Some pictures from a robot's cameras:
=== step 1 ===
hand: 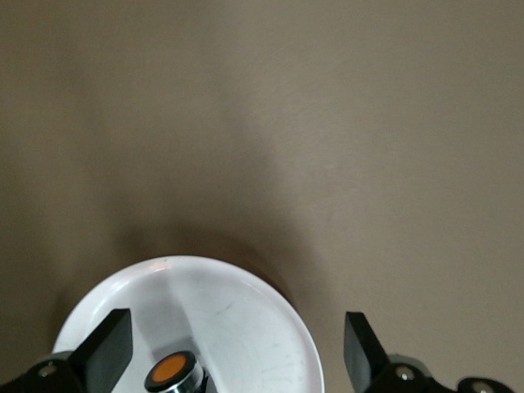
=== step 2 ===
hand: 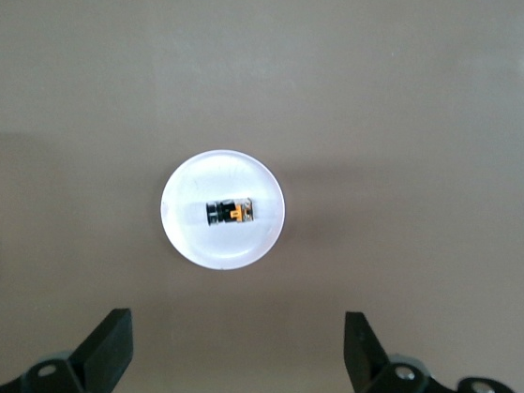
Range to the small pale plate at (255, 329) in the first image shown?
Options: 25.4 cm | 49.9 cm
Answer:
25.4 cm
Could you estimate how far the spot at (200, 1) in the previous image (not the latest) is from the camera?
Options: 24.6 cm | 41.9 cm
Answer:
24.6 cm
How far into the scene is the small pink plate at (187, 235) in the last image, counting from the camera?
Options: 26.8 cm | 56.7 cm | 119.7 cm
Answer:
56.7 cm
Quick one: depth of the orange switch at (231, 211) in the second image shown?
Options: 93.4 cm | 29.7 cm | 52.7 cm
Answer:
52.7 cm
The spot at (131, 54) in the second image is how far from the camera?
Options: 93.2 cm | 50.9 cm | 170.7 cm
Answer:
50.9 cm
